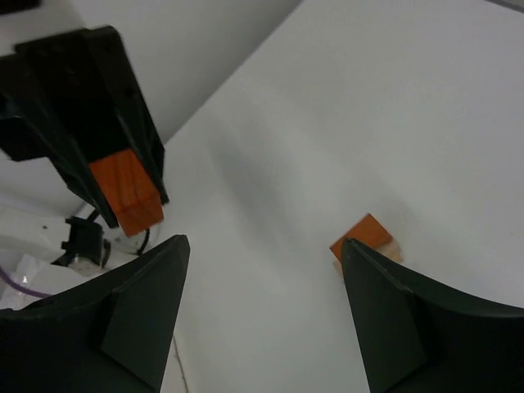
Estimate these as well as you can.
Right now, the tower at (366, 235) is 8.9 inches from the gripper tips.
